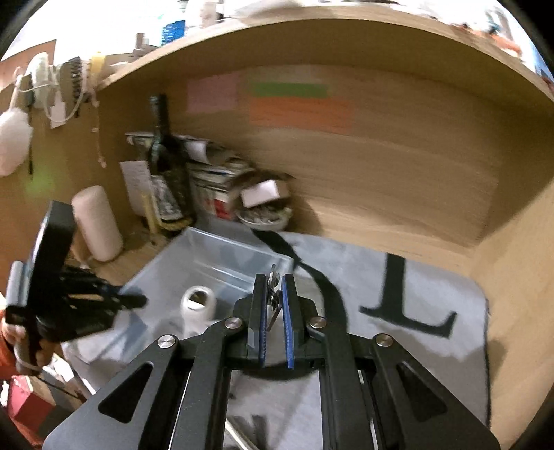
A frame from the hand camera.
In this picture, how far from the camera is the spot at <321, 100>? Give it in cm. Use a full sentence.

From where the picture was taken, the spot at <321, 100> is about 32.8cm away.

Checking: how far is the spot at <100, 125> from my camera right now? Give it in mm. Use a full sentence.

The spot at <100, 125> is at a depth of 308mm.

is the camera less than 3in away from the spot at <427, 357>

nope

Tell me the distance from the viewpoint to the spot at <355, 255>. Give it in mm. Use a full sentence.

The depth of the spot at <355, 255> is 368mm.

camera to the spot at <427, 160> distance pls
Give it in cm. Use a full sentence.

The spot at <427, 160> lies at roughly 29.1cm from the camera.

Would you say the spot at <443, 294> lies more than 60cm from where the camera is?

nope

